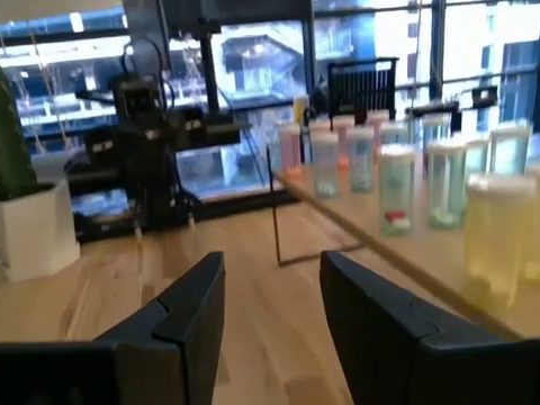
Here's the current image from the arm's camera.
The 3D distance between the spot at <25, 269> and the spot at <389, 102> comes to 97.4 in.
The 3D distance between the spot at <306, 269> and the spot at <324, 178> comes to 8.3 in.
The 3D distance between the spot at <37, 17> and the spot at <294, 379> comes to 146.5 in.
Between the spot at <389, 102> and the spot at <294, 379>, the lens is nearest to the spot at <294, 379>.
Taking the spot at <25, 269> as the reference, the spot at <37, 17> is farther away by 93.7 in.
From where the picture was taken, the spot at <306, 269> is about 21.2 in away.
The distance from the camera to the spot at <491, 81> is 179.7 in.
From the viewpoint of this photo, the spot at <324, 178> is 14.5 in away.
